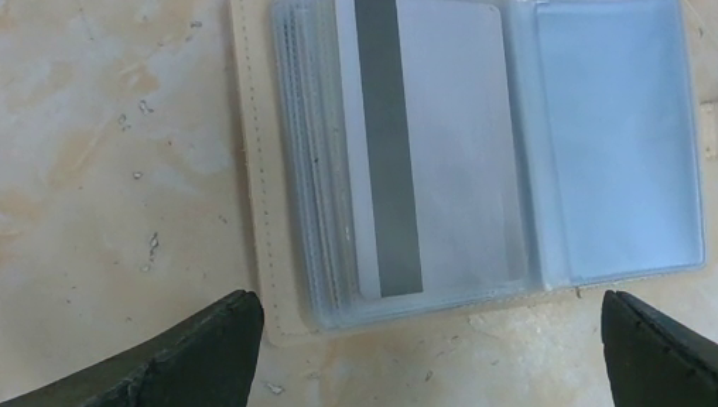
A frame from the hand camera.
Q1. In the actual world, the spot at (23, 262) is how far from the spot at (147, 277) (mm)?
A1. Measured in 3D, the distance from the spot at (23, 262) to the spot at (147, 277) is 31 millimetres.

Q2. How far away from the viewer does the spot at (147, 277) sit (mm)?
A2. From the viewpoint of this photo, the spot at (147, 277) is 176 millimetres away.

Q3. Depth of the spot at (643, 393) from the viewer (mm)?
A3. Along the camera's viewing axis, the spot at (643, 393) is 111 millimetres out.

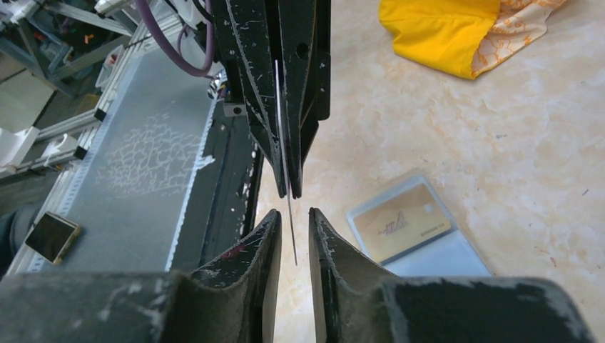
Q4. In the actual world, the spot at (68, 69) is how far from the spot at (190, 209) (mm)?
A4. Measured in 3D, the distance from the spot at (68, 69) to the spot at (190, 209) is 3972 millimetres.

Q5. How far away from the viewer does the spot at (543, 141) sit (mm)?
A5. From the viewpoint of this photo, the spot at (543, 141) is 313 millimetres away.

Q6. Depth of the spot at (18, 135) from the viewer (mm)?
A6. Along the camera's viewing axis, the spot at (18, 135) is 891 millimetres out.

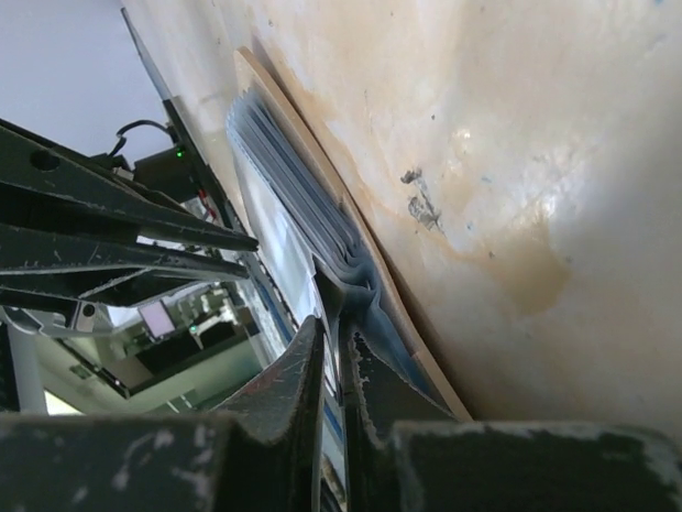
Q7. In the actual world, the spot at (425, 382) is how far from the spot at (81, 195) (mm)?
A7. Measured in 3D, the distance from the spot at (425, 382) to the spot at (81, 195) is 145 millimetres.

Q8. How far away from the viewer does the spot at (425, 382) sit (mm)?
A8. From the viewpoint of this photo, the spot at (425, 382) is 109 millimetres away.

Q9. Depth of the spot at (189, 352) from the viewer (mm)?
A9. Along the camera's viewing axis, the spot at (189, 352) is 4857 millimetres out.

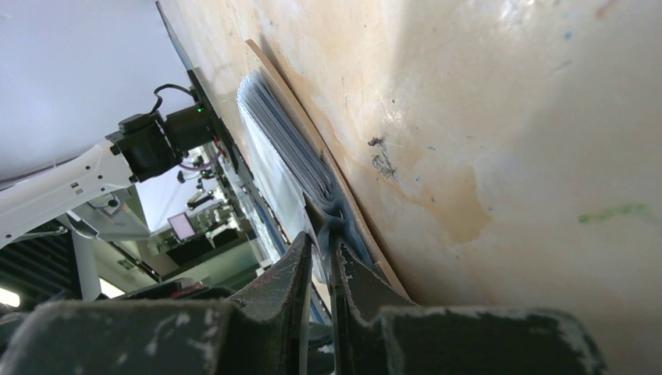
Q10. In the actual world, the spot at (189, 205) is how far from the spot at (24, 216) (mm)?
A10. Measured in 3D, the distance from the spot at (189, 205) to the spot at (24, 216) is 2983 millimetres.

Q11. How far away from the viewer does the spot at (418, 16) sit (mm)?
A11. From the viewpoint of this photo, the spot at (418, 16) is 54 millimetres away.

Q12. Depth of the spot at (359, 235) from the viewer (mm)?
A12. Along the camera's viewing axis, the spot at (359, 235) is 117 millimetres out.

